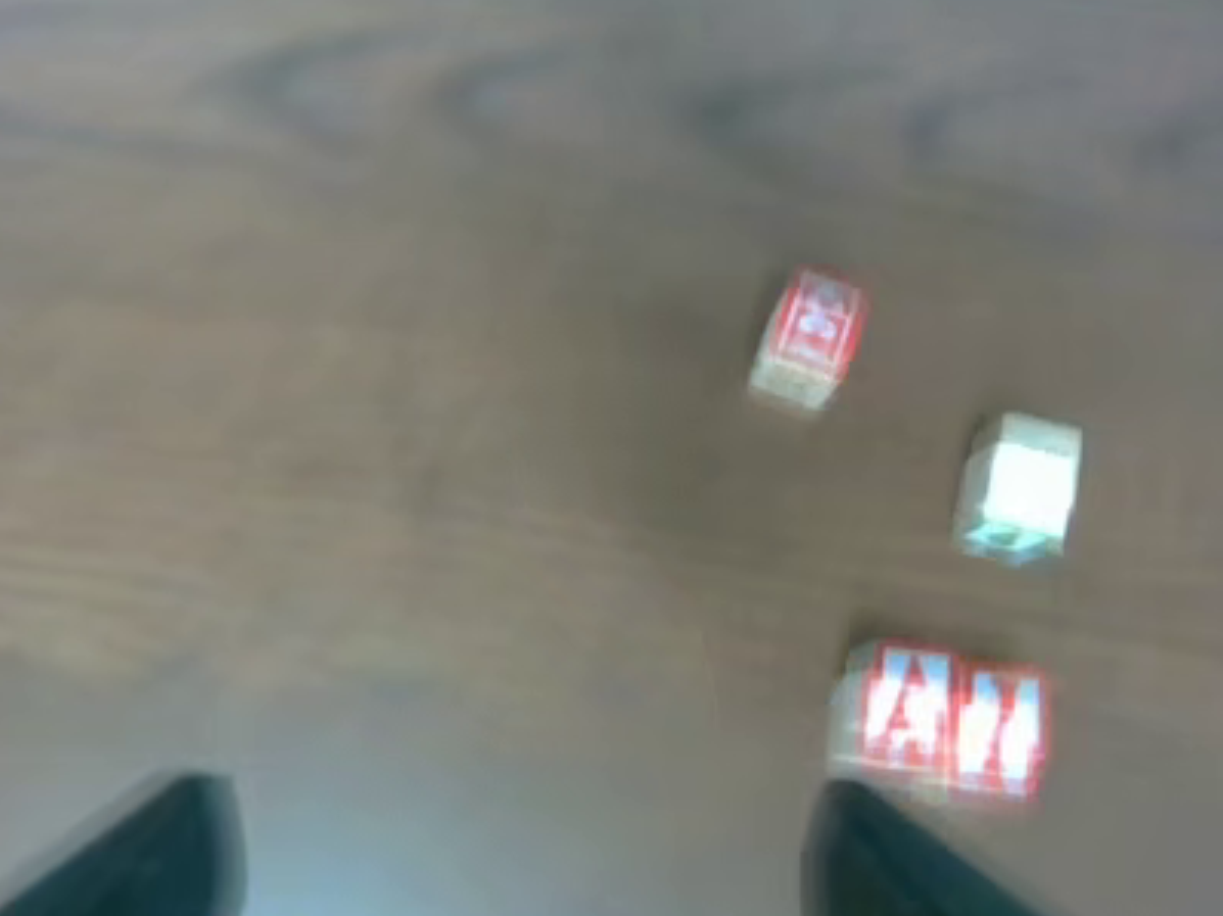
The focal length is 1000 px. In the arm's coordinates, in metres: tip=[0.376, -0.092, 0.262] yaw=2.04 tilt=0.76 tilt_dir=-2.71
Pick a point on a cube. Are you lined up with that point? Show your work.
Cube: at (1019, 476)
Going straight down, the gripper lands at: (483, 796)
Error right in the picture ≈ 0.190 m
Error up in the picture ≈ 0.110 m
Picture right, in the arm's axes = (cos(yaw), sin(yaw)) = (cos(2.04), sin(2.04)) = (-0.452, 0.892)
Picture up, in the arm's axes = (-sin(yaw), cos(yaw)) = (-0.892, -0.452)
Move = error right × picture right + error up × picture up = 0.190 × (-0.452, 0.892) + 0.110 × (-0.892, -0.452) = (-0.184, 0.120) m
Target = tip + move = (0.376, -0.092) + (-0.184, 0.120) = (0.192, 0.028) m
Length of the move = √((-0.184)² + 0.120²) = 0.220 m
Lined up (within 0.02 m)? 0.220 ≥ 0.02, so no
